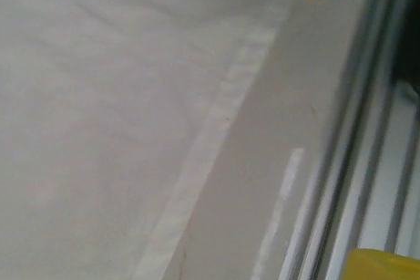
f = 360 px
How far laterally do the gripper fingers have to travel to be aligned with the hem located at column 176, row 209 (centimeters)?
1.1cm right, more or less.
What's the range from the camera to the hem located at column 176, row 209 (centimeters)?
Estimated at 26.6cm.
